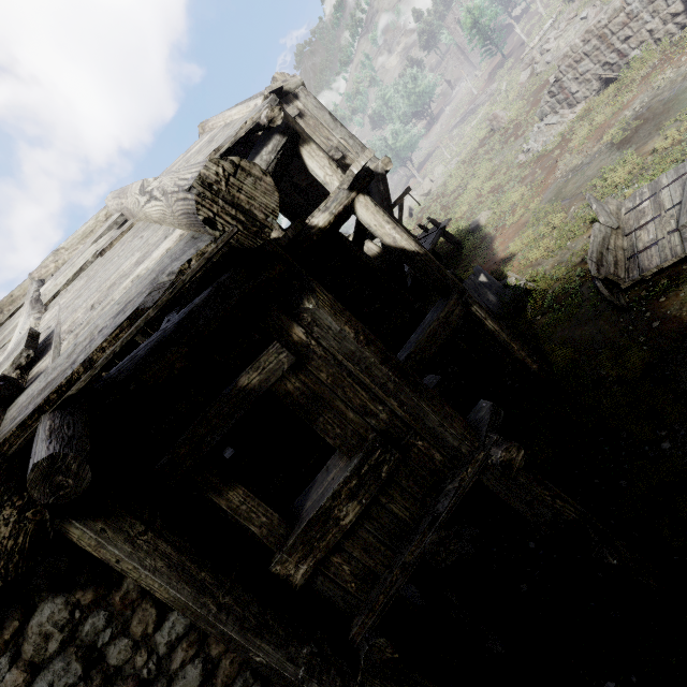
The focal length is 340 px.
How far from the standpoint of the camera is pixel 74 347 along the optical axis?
2275 mm

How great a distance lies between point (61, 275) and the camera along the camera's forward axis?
16.6 ft

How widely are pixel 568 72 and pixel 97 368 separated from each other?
2191 centimetres

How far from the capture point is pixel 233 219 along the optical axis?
2.21m

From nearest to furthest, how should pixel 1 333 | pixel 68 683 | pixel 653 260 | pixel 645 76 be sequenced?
1. pixel 68 683
2. pixel 1 333
3. pixel 653 260
4. pixel 645 76

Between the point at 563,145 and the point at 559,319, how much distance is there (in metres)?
12.5

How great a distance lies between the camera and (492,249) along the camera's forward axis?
1492 cm

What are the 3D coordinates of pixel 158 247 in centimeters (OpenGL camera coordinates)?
(-161, 84, -299)

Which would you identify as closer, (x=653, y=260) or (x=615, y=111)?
(x=653, y=260)

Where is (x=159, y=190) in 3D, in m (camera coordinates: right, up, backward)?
(-1.51, 1.25, -2.81)

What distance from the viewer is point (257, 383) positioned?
2785 mm

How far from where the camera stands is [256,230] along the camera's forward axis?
90.6 inches

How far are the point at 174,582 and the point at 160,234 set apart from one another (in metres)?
2.89

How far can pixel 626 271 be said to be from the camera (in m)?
6.10

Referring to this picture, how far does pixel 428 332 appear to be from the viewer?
19.5 ft

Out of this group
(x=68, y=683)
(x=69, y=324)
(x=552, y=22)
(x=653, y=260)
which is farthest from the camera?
(x=552, y=22)

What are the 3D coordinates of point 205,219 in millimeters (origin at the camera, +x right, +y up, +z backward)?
(-856, 769, -2131)

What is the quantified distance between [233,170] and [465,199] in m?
23.5

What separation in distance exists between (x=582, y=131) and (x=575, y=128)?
2.28 ft

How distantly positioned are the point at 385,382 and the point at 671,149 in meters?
11.1

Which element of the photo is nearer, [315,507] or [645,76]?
[315,507]

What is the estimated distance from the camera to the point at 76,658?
2.39 meters
